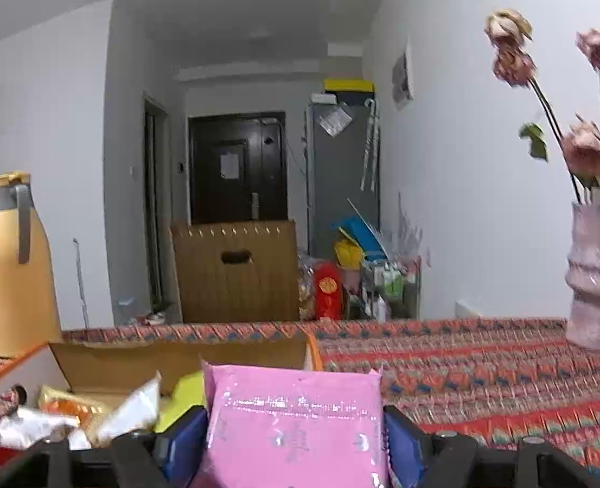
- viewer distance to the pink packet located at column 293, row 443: 0.111 m.
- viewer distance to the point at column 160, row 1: 2.763 m.
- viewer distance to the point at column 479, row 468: 0.077 m.
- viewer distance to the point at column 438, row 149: 1.759 m.
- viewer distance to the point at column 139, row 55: 3.184 m.
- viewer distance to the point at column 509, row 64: 0.512 m.
